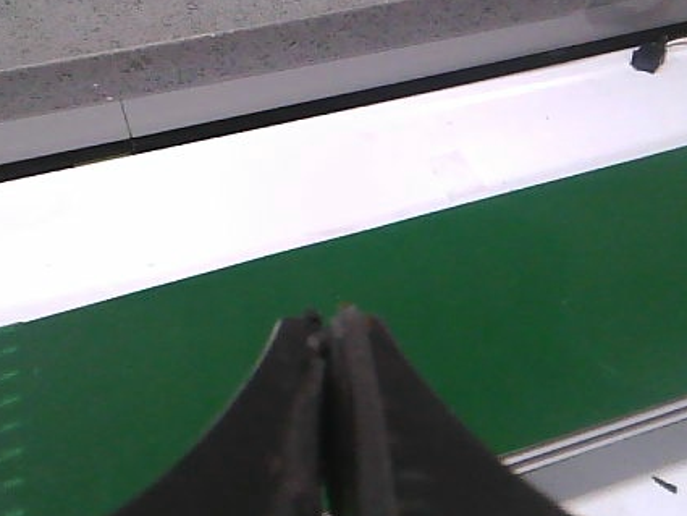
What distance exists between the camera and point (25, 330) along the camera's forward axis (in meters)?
0.415

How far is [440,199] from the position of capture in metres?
0.560

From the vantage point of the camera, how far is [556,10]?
1.987ft

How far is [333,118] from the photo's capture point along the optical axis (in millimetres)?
622

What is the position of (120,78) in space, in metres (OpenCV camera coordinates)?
(-0.157, -0.126, 0.546)

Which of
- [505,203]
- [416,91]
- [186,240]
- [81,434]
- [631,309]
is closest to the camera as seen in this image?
[81,434]

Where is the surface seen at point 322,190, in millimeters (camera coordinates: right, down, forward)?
(-15, -49, 570)

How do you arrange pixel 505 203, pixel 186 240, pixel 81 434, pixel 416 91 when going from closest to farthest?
pixel 81 434, pixel 505 203, pixel 186 240, pixel 416 91

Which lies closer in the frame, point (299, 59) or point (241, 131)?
point (299, 59)

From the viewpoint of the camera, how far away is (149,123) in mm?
595

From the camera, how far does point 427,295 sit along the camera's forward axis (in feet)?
1.373

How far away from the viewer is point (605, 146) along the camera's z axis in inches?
23.27

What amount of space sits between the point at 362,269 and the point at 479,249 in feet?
0.212

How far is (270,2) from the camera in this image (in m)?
0.564

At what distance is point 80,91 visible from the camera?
54.6 cm

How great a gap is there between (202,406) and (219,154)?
26.4 cm

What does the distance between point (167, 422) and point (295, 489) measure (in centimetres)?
31.6

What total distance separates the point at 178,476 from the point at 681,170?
1.488ft

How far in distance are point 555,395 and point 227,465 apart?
12.64 inches

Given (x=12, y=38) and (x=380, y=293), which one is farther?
(x=12, y=38)

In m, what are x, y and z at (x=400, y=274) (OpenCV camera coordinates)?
(0.030, 0.008, 0.428)

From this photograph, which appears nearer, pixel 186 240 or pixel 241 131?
pixel 186 240

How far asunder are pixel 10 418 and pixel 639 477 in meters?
0.314
